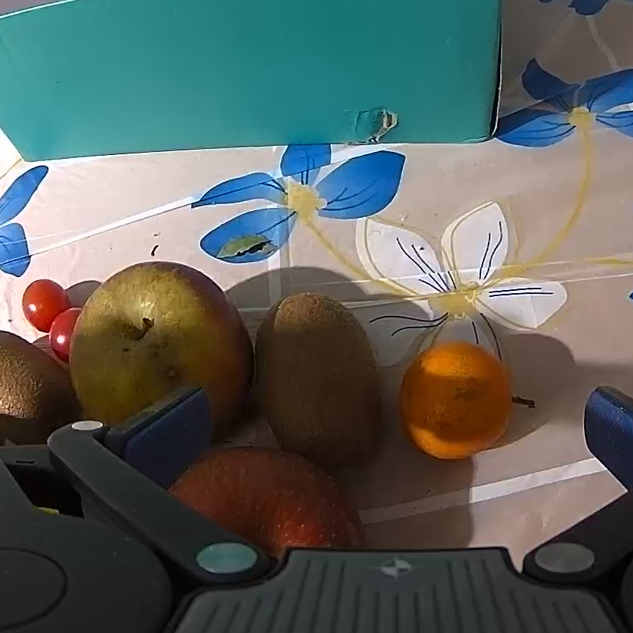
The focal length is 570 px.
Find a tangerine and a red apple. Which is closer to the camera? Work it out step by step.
Tangerine: at (454, 399), depth ~ 18.7 cm
Red apple: at (265, 496), depth ~ 15.7 cm
Depths: 15.7 < 18.7
Closer to the camera: red apple
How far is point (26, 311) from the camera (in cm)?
23.4
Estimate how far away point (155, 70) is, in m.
0.243
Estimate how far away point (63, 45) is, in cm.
22.7
